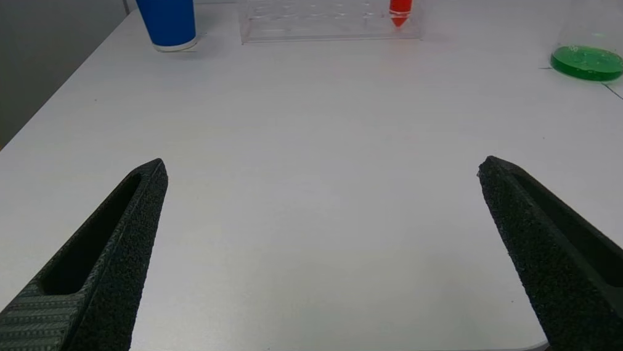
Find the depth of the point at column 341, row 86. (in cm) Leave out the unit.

44.5

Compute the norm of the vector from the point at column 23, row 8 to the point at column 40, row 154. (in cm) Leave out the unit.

59.2

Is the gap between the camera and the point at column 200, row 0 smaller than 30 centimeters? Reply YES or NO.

NO.

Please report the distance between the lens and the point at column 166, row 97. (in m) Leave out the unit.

0.433

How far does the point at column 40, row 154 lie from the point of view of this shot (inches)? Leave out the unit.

14.0

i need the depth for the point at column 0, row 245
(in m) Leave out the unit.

0.273

